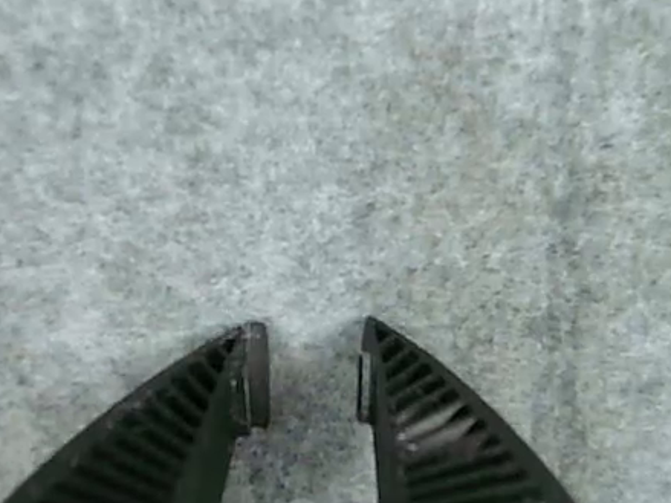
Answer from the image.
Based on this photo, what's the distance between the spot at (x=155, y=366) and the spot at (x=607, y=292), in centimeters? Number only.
8.3
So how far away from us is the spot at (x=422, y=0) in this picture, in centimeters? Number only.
10.6
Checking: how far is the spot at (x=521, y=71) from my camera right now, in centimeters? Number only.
11.2
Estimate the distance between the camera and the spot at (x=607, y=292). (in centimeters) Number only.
13.1
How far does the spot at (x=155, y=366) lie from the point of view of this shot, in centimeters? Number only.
12.2
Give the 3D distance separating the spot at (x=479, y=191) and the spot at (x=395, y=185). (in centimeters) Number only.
1.4
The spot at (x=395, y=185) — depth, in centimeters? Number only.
11.6
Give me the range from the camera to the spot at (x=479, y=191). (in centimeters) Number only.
11.9
